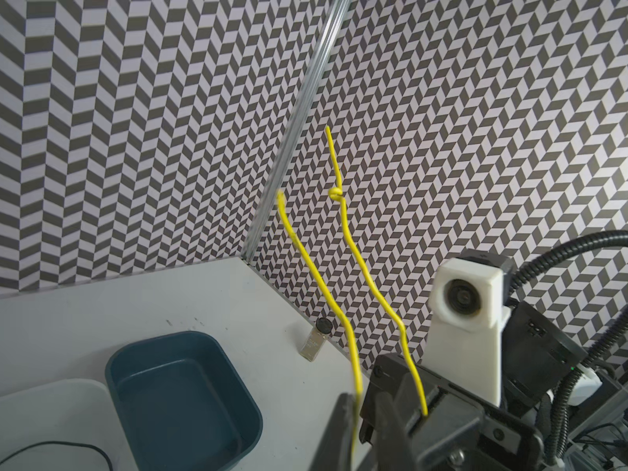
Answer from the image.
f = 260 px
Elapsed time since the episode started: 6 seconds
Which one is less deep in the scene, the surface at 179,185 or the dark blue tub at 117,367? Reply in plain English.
That's the dark blue tub at 117,367.
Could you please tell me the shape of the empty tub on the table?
A rounded rectangle
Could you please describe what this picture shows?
A robot gripper holds a knotted yellow string above a white table with a dark blue tub and a pale tub, in front of walls with a grey and white geometric pattern.
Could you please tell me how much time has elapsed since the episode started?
6 seconds
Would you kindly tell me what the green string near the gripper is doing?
The string is actually yellow, not green, and it extends upward from the gripper with a knot in it.
